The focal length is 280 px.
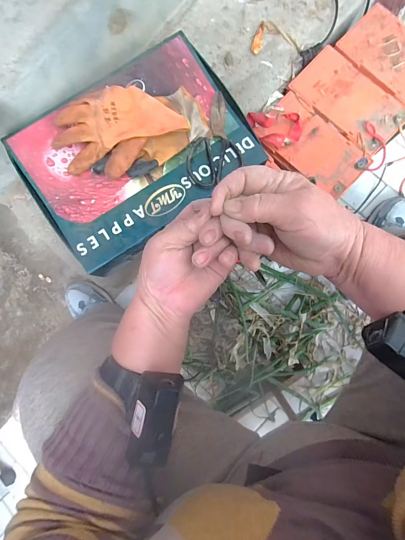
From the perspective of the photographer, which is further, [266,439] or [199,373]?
[199,373]

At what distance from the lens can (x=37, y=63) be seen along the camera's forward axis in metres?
0.447

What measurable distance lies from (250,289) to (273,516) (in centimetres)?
56.6

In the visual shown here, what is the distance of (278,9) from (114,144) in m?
0.443

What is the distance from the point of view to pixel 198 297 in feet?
0.868

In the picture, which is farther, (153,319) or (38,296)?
(38,296)

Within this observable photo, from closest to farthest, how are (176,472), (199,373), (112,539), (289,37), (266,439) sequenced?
1. (112,539)
2. (176,472)
3. (266,439)
4. (289,37)
5. (199,373)

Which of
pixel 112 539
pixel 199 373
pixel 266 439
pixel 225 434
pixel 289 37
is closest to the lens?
pixel 112 539

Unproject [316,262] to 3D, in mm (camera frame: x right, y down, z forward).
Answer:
(95, -6, 235)

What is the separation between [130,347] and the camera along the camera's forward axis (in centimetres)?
24.7

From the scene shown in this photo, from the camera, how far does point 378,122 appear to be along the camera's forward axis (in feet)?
1.791

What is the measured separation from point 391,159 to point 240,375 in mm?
643

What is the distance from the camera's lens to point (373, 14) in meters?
0.546

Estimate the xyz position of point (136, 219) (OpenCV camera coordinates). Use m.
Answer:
(-0.111, -0.086, 0.475)

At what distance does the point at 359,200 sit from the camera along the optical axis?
710 millimetres

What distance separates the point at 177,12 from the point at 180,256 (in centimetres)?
59.8

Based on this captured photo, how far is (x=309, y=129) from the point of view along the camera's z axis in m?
0.559

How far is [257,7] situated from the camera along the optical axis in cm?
55.9

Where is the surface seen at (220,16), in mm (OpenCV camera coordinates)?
(36, -513, 566)

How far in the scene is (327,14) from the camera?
55.4cm

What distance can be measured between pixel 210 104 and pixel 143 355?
1.466ft

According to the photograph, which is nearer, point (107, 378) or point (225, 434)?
point (107, 378)

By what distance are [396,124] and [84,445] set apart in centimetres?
71.0
